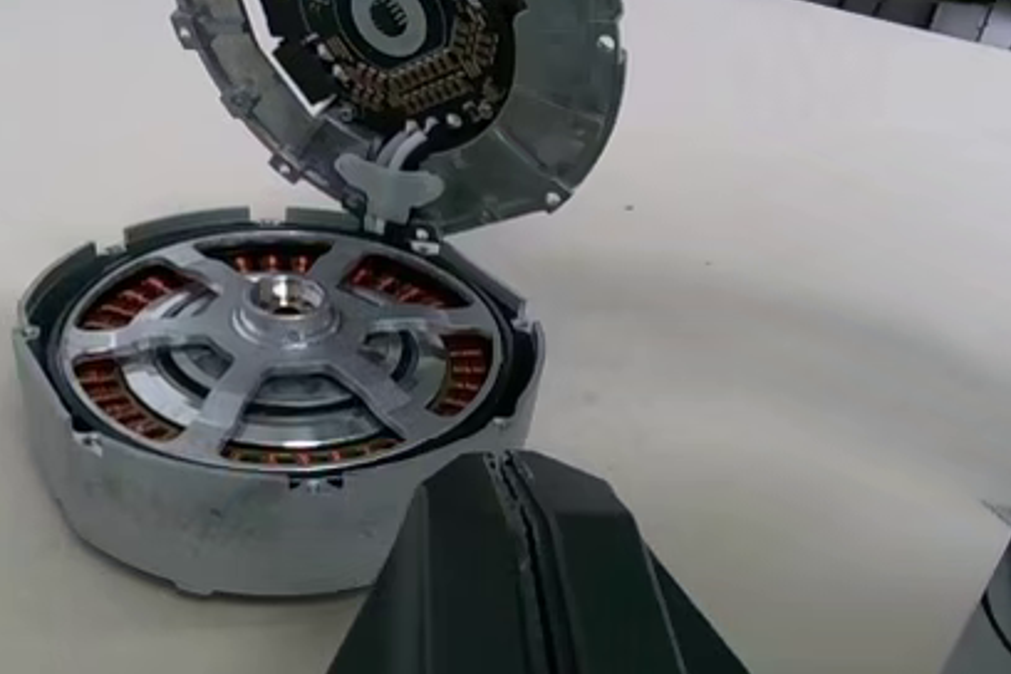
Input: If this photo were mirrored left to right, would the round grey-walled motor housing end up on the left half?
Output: No.
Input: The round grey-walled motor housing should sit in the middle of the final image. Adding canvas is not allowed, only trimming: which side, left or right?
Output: Right.
